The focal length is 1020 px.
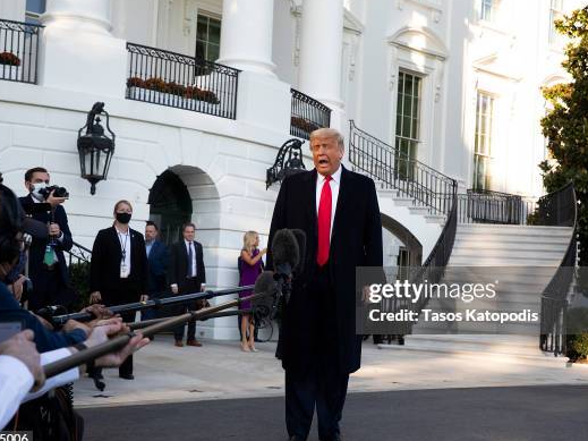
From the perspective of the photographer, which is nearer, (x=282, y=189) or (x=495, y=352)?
(x=282, y=189)

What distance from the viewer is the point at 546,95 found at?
2545 cm

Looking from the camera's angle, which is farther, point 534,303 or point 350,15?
point 350,15

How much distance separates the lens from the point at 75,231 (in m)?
16.8

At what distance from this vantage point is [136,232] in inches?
429

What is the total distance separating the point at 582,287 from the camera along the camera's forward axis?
70.9 feet

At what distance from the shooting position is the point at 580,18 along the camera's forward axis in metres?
23.2

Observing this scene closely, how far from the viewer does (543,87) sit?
27.9 m

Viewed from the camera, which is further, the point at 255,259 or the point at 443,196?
the point at 443,196

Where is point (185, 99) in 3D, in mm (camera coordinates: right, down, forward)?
(-1988, -2215, 18630)

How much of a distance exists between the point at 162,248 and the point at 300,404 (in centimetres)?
911

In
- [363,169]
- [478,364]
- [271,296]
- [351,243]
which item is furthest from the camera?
[363,169]

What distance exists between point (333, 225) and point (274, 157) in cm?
1273

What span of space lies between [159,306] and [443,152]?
25300 mm

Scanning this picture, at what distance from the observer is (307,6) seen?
22.0 meters

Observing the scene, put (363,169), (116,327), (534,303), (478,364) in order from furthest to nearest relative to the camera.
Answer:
(363,169), (534,303), (478,364), (116,327)

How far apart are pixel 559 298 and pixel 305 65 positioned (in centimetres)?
766

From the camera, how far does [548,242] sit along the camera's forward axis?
2306 centimetres

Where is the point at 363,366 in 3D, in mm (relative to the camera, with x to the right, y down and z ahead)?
(967, 2045, 14253)

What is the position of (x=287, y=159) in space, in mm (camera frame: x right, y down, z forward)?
(-132, -1186, 19753)

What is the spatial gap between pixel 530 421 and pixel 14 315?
21.9ft

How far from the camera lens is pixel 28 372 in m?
2.53

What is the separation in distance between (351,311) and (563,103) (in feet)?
68.6
